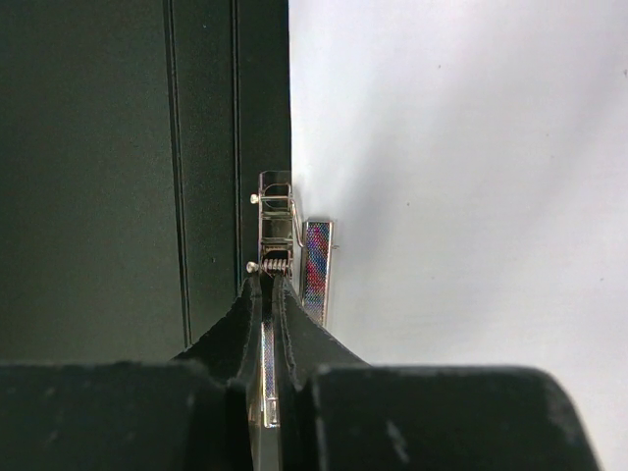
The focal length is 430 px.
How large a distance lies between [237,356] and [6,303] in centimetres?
15.4

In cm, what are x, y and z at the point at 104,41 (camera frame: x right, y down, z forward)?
(-7.9, -7.3, 15.2)

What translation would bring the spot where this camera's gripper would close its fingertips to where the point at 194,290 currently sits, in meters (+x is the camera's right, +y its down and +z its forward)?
(-0.037, 0.007, 0.035)

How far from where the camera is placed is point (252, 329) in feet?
0.31

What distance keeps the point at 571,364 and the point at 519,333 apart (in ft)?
0.11

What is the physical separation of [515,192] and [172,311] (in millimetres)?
179

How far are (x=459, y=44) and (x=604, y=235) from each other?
0.12 m

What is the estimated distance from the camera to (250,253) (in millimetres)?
180

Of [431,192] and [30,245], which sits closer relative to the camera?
[30,245]

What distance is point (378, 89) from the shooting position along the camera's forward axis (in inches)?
8.48

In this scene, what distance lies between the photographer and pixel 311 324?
0.323 ft

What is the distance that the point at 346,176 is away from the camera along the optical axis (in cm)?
22.5

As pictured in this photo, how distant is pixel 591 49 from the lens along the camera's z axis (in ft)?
0.69

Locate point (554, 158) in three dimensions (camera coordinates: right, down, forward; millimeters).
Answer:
(118, -38, 221)

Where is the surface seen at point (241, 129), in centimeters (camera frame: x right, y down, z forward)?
(-3.0, -4.3, 17.0)

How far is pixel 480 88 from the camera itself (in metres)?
0.21

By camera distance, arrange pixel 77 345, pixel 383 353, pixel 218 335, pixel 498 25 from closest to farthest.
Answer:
pixel 218 335
pixel 77 345
pixel 498 25
pixel 383 353

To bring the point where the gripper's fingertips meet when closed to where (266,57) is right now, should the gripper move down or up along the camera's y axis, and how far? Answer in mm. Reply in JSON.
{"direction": "up", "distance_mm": 88}

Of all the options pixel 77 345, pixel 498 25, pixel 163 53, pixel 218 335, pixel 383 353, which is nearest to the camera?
pixel 218 335

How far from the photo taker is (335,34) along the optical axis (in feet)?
0.69

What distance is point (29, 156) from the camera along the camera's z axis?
0.517ft

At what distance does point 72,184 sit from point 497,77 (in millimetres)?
201

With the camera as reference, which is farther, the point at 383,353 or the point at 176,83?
the point at 383,353

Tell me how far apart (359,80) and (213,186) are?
9.5 cm

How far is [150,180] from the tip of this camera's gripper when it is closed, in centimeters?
6.9

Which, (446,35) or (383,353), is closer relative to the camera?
(446,35)

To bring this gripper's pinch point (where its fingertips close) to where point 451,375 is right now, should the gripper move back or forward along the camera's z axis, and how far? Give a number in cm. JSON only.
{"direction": "back", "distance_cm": 11.4}
